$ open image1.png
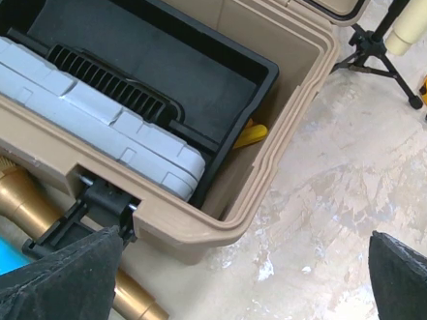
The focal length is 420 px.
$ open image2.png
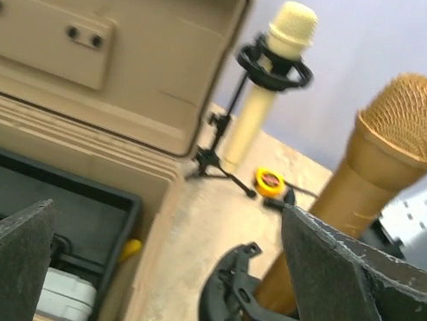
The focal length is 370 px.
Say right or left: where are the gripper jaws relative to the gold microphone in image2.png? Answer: left
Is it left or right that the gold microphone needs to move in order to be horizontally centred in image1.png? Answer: right
